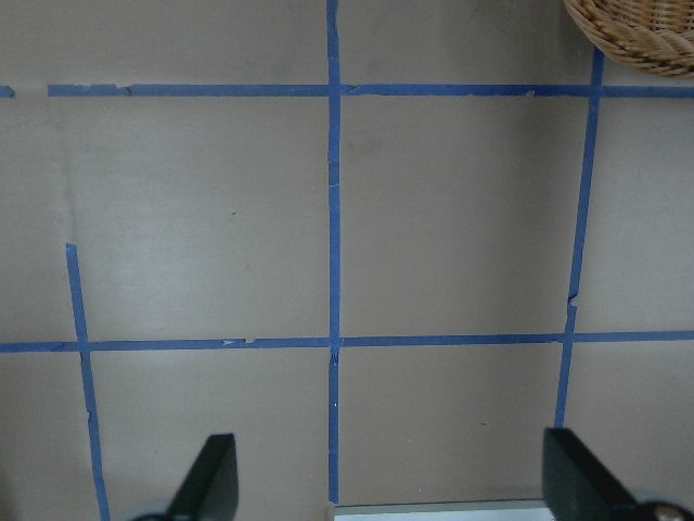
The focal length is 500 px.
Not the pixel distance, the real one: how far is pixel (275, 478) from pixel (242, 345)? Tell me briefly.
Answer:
Straight-line distance, pixel (275, 478) to pixel (242, 345): 6.0 inches.
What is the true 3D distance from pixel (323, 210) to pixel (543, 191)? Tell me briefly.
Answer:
Pixel (323, 210) and pixel (543, 191) are 8.2 inches apart.
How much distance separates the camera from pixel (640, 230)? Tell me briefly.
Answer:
The estimated depth of pixel (640, 230) from the camera is 19.2 inches.
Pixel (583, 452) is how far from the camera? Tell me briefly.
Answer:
The distance from the camera to pixel (583, 452) is 5.0 inches.
